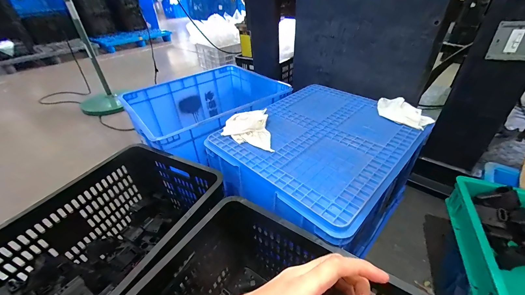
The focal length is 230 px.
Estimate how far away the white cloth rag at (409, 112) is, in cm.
71.4
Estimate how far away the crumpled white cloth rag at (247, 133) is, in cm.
67.8
